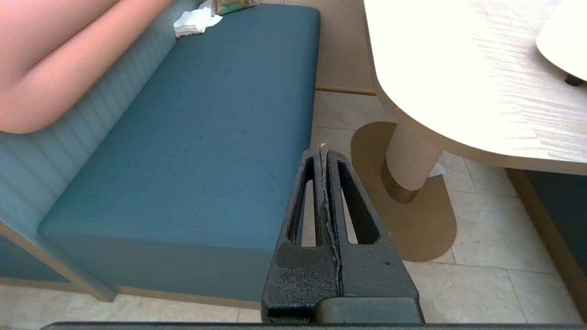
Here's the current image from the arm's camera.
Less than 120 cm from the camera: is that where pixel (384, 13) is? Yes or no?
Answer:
yes
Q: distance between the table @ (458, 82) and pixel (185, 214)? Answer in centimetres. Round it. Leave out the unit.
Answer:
54
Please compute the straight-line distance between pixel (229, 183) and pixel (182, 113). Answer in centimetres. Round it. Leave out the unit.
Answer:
29
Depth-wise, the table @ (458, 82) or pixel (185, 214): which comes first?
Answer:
table @ (458, 82)
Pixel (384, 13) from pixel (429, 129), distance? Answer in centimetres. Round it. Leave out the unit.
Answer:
34
